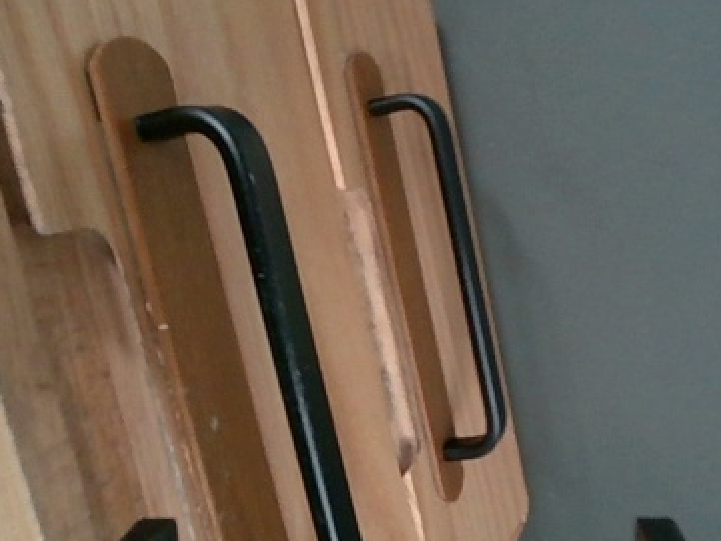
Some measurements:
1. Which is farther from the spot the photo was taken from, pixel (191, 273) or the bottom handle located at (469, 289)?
bottom handle located at (469, 289)
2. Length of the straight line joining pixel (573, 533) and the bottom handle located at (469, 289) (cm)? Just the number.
23.2
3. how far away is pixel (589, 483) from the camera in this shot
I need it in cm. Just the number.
47.6
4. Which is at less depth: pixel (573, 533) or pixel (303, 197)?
pixel (303, 197)
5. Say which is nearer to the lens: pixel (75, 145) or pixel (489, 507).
pixel (75, 145)
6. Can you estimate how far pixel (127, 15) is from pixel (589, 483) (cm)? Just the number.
39.3
